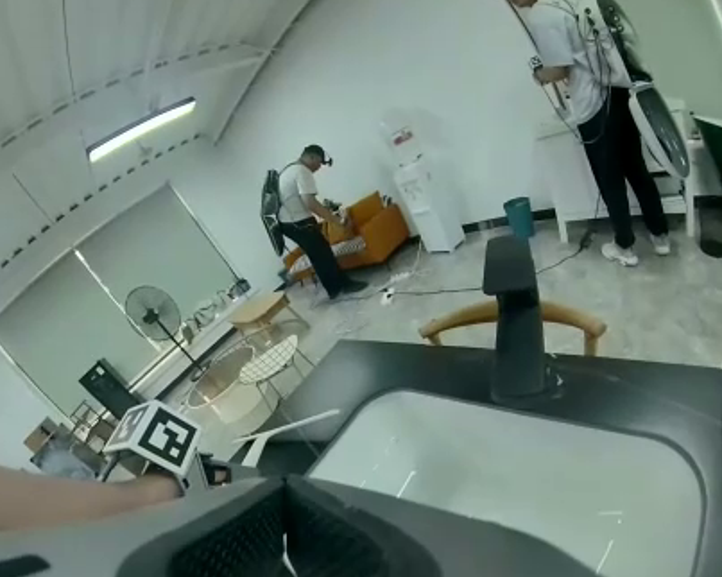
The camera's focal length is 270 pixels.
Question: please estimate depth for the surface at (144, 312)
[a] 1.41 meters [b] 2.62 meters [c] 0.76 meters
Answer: b

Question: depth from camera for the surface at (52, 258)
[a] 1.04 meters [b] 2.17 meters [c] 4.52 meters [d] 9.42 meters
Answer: b

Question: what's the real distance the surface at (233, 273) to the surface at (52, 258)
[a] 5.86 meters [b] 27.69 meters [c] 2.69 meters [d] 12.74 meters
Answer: c

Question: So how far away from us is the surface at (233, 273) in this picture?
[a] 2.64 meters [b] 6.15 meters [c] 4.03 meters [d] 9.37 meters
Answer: c

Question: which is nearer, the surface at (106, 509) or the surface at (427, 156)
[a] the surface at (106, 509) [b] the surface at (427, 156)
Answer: a

